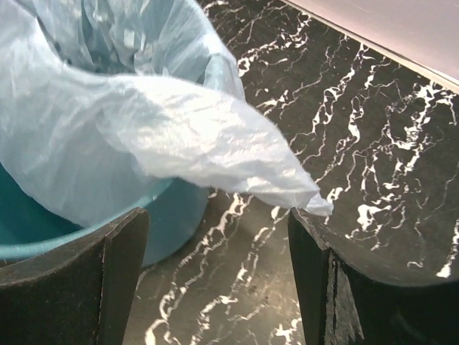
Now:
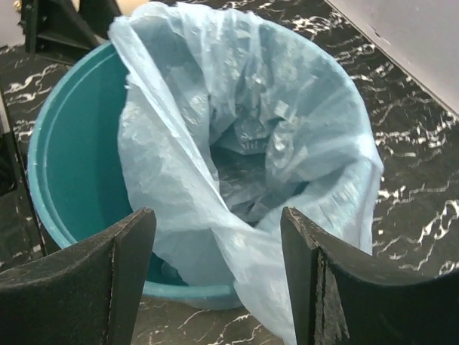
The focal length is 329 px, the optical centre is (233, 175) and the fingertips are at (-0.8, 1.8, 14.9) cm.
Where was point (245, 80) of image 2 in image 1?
[89, 20]
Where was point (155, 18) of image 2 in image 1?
out of view
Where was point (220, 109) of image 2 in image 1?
[75, 58]
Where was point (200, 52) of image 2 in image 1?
out of view
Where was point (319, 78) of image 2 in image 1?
out of view
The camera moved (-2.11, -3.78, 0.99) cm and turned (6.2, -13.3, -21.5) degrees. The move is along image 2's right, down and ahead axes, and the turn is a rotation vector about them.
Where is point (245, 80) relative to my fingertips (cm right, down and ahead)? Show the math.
Match in image 1: (89, 20)
Lens distortion: small
With the camera's turn undone = (89, 20) rotated by (-6.2, 13.3, 21.5) degrees = (229, 43)
Parallax in y = 43 - 80 = -37 px
Pixels from centre = 43 - 175 = -132 px
Depth = (focal length * move down - pixels from centre * move ahead) / parallax = (329 * (-3.78) - (-132) * 0.99) / (-37) = (-1243.62 - (-130.68)) / (-37) = -1112.94 / (-37) = 30.1 cm
Right of the camera = (x - centre x) * depth / focal length = (245 - 233) * 30.1 / 329 = 1.1 cm
Down from the camera = (y - centre y) * depth / focal length = (80 - 175) * 30.1 / 329 = -8.7 cm
From the fingertips = (right, down, depth) - fingertips = (1.1, -8.7, 30.1) - (-0.8, 1.8, 14.9) = (1.9, -10.5, 15.2) cm
Between the fingers? no
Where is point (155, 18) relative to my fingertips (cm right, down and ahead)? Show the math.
Match in image 1: out of view, so can't triangulate
Depth: about 27.9 cm
Right of the camera: about -6.7 cm
Down from the camera: about -13.5 cm
From the fingertips = (right, down, depth) - fingertips = (-6.7, -13.5, 27.9) - (-0.8, 1.8, 14.9) = (-5.9, -15.3, 13.0) cm
Between the fingers? no
